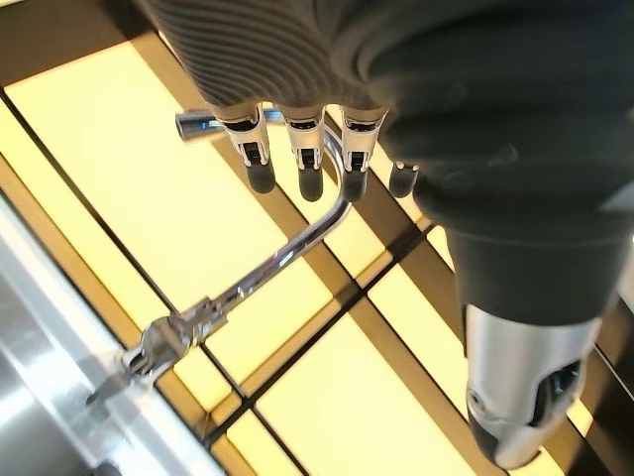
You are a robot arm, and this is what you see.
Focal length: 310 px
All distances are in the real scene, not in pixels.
**Give an estimate of the distance between the spot at pixel <459, 92> and the spot at pixel <393, 135>.**
1.7cm.

**Could you estimate how far the spot at pixel <538, 250> is from the camera?**
6.8cm.

**Work out which of the spot at pixel <459, 92> and the spot at pixel <481, 298> is closer to the camera.**
The spot at pixel <459, 92>.

**I need the actual distance from the spot at pixel <538, 250> to the spot at pixel <539, 270>, not the on-screen one.**
0.6cm.

**Tell me how far it is between the spot at pixel <481, 298> and the spot at pixel <533, 236>.**
2.5cm.

**At what distance from the camera does the spot at pixel <393, 135> appear?**
7.0cm.

